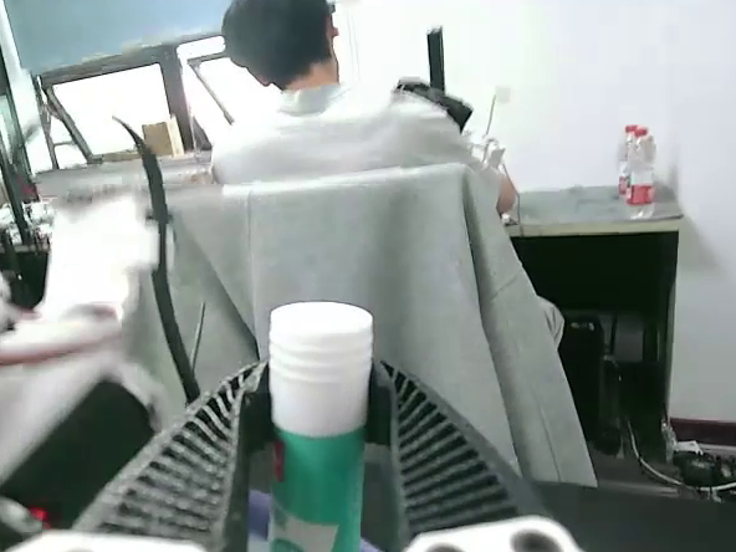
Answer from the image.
Q: Estimate depth: the spot at pixel (654, 315).
A: Looks like 1.31 m.
Q: Estimate depth: the glue stick at (320, 420).
A: Looks like 0.12 m.
Q: Estimate depth: the spot at pixel (617, 223).
A: Looks like 1.10 m.
Q: Estimate depth: the spot at pixel (98, 65).
A: Looks like 1.86 m.
Q: Estimate depth: the spot at pixel (667, 4).
A: Looks like 1.28 m.
Q: Estimate depth: the spot at pixel (358, 61).
A: Looks like 1.58 m.
